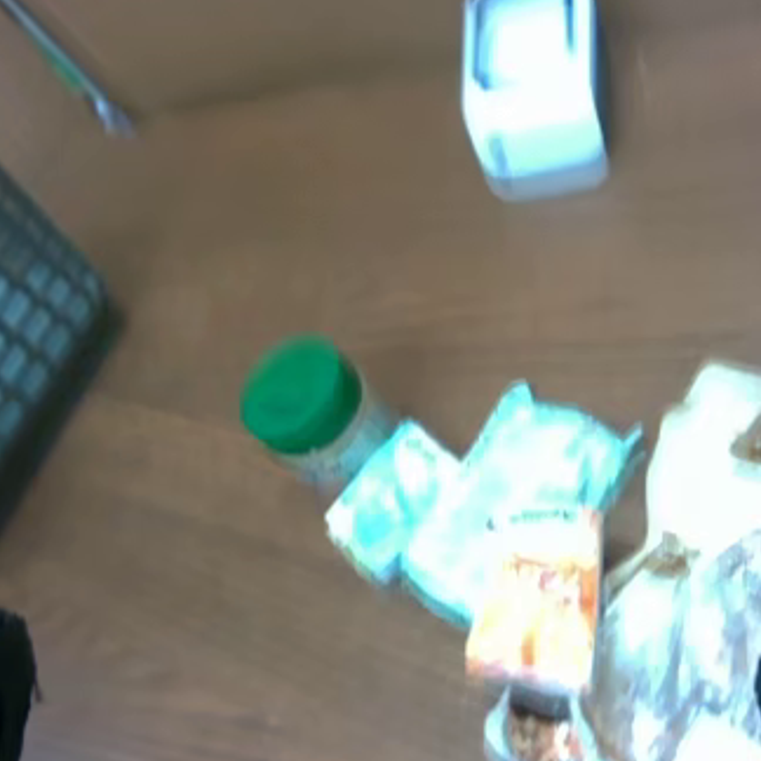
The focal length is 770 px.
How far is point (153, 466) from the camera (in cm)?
56.9
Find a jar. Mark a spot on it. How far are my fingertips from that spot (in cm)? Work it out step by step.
Where the fingertips would meet: pixel (400, 650), depth ≈ 9.5 cm
Jar: pixel (318, 416), depth ≈ 39.8 cm
Ahead = object depth − fingertip depth = 39.8 − 9.5 = 30.3 cm
Right of the fingertips ≈ -4.3 cm
Down from the fingertips ≈ -1.1 cm
Total distance = √(ahead² + right² + down²) = √(30.3² + (-4.3)² + (-1.1)²) = 30.6 cm
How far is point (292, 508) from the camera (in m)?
0.481
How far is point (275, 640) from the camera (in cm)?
43.2
